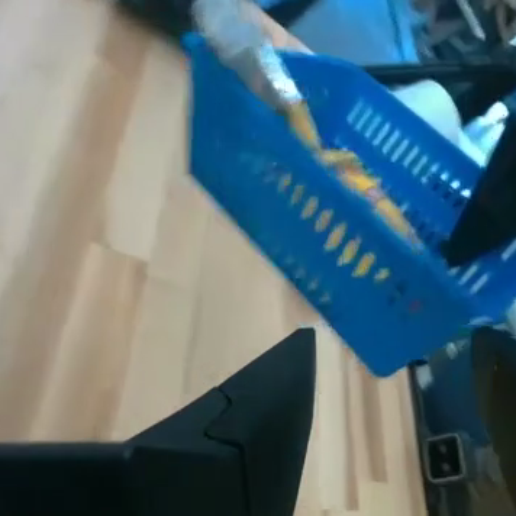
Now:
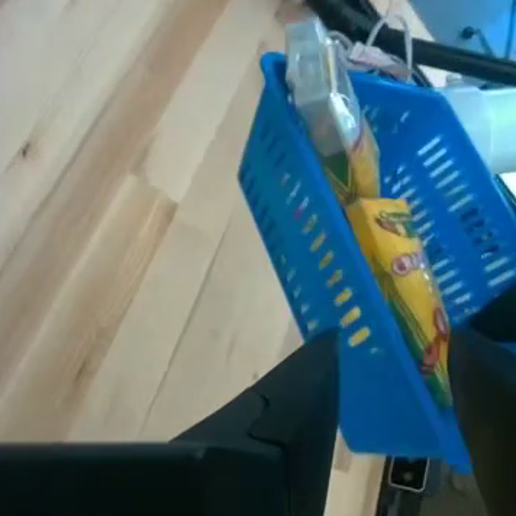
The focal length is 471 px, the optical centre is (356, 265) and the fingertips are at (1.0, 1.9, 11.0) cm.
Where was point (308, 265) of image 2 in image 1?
[291, 224]
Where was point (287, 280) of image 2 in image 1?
[276, 254]
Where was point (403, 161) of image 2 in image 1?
[339, 133]
